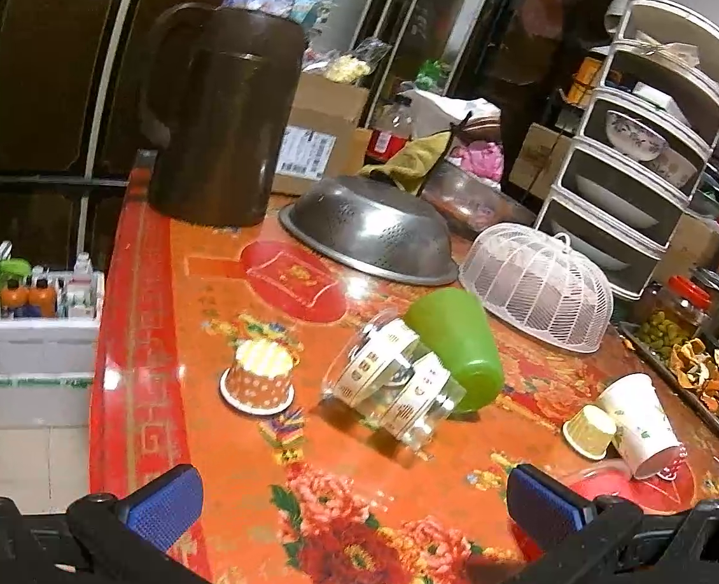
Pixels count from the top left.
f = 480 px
i need the depth for the green cup at <456, 342>
[A] 227 millimeters
[B] 150 millimeters
[C] 344 millimeters
C
Tell me: the brown jug at <221, 113> or the steel colander at <373, 237>, which is nearer the camera?
[A] the steel colander
[B] the brown jug
B
How far back from the lens is the small yellow cup at <590, 431>?
[A] 175 millimeters
[B] 121 millimeters
[C] 361 millimeters
[D] 251 millimeters
C
How far are the dish rack at <641, 145> and the brown jug at <221, 113> from each other?
[A] 595 millimeters
[B] 126 millimeters
[C] 1290 millimeters
[D] 274 millimeters
A
what is distance of the white paper cup at <641, 434> to the camera
[A] 348 millimeters
[B] 179 millimeters
[C] 92 millimeters
A
how far between point <223, 330> and the green cup at <456, 342>
[A] 178 millimeters
[B] 395 millimeters
[C] 265 millimeters
A
Along the viewing direction, how far away is the small orange cupcake cup at <259, 377>?
[A] 534 millimeters
[B] 277 millimeters
B
the depth at point <223, 330>?
[A] 230 millimeters
[B] 869 millimeters
[C] 558 millimeters
[D] 358 millimeters
D
